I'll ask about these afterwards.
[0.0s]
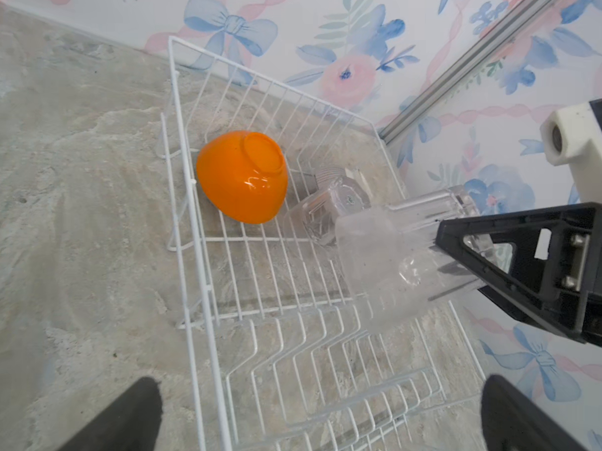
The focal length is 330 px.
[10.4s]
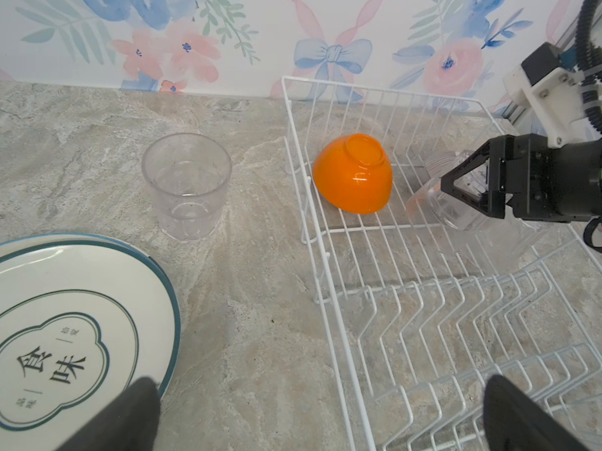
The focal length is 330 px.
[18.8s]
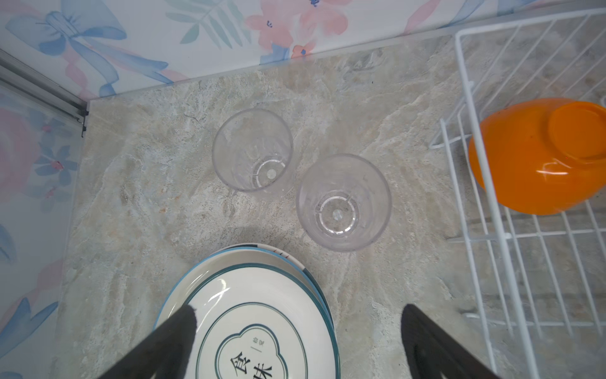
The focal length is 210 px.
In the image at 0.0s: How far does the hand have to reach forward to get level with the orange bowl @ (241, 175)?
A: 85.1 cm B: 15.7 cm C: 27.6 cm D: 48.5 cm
C
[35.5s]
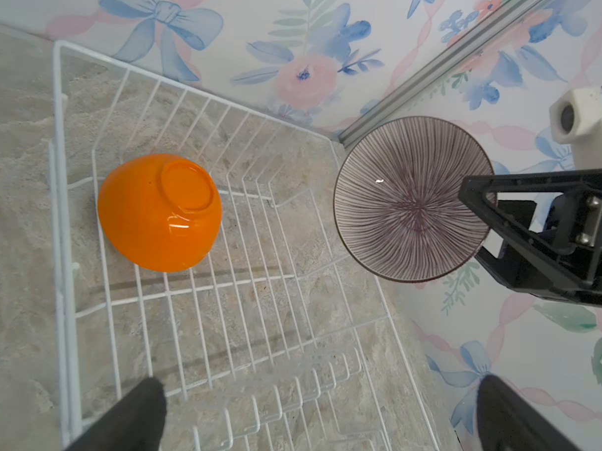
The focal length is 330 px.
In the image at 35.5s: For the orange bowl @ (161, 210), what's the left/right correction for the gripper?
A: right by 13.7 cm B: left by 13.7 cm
B
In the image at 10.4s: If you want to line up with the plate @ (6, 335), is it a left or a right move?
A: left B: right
A
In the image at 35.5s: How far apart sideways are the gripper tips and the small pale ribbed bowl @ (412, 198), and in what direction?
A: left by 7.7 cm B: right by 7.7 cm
B
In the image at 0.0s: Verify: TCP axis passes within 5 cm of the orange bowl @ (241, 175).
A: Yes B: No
B
